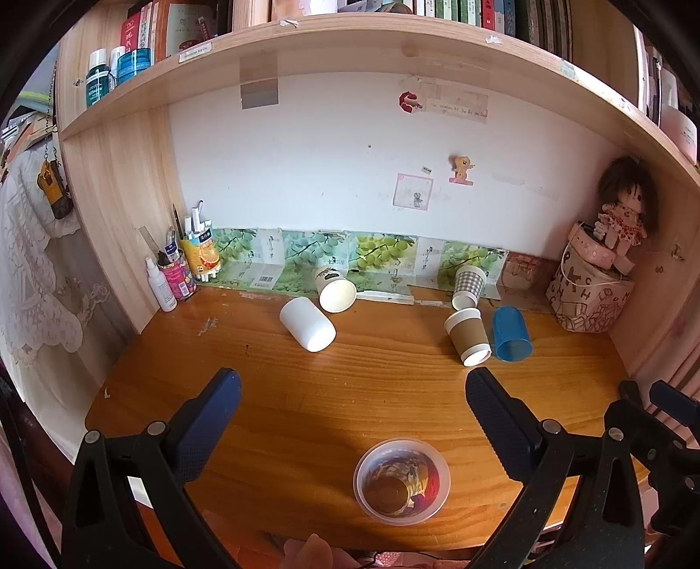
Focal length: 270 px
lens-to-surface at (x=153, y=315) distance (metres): 0.502
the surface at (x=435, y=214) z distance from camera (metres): 0.522
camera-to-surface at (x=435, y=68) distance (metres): 0.333
